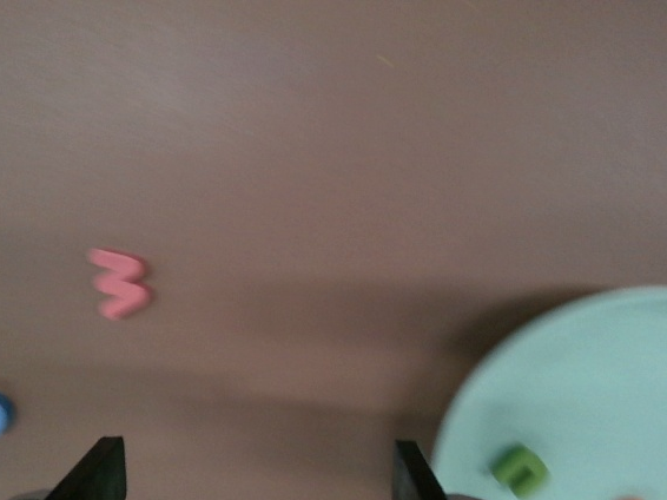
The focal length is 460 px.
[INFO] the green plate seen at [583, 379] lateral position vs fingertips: 16.4 centimetres right
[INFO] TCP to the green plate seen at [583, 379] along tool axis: 7.2 centimetres
